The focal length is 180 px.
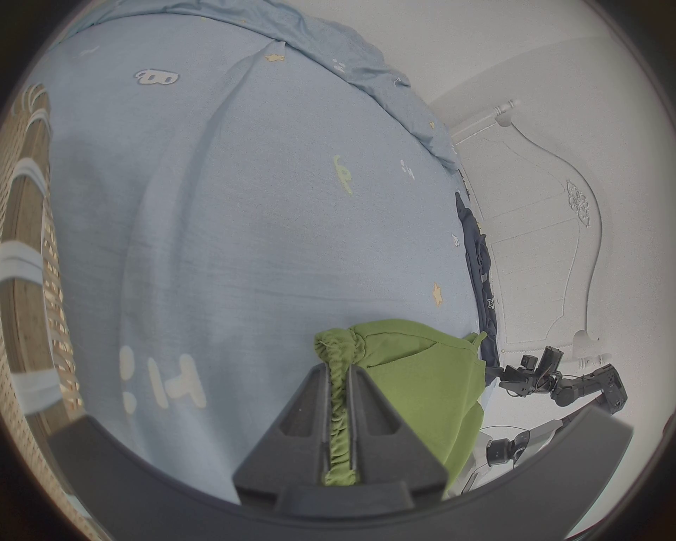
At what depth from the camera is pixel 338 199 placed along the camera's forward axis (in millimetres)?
170

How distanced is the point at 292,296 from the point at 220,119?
15.7 centimetres

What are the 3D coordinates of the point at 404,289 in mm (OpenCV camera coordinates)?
(80, 22, 209)

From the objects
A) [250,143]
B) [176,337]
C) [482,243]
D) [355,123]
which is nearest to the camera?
[176,337]

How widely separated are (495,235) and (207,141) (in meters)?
1.101

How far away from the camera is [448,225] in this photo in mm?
401

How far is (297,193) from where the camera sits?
5.57 inches

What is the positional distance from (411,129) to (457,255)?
388 millimetres

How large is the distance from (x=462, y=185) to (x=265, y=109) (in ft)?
3.208

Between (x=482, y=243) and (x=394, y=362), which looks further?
(x=482, y=243)

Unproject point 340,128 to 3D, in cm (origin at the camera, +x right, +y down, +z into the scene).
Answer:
(0.5, -19.3, 20.9)

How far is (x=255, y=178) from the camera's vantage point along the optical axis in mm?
120

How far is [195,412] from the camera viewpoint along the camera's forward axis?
6.5 cm

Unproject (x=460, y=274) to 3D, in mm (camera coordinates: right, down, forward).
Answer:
(291, 10, 382)

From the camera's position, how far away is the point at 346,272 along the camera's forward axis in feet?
0.513

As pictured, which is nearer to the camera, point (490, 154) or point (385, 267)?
point (385, 267)

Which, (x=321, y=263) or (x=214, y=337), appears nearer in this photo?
(x=214, y=337)

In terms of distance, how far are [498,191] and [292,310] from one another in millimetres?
1141

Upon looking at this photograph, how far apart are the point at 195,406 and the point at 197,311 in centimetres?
5.3

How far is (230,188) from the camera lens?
10.7 centimetres

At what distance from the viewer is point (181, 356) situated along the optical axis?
70mm

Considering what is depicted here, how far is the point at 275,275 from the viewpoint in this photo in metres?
0.116

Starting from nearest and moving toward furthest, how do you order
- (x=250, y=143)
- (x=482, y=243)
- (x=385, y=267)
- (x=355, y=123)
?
(x=250, y=143) → (x=385, y=267) → (x=355, y=123) → (x=482, y=243)
